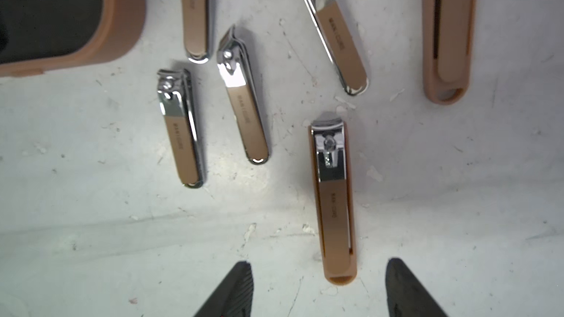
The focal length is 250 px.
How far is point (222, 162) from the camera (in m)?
0.130
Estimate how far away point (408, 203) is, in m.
0.135
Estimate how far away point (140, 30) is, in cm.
11.5
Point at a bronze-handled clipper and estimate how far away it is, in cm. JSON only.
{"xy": [326, 130], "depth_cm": 11.4}
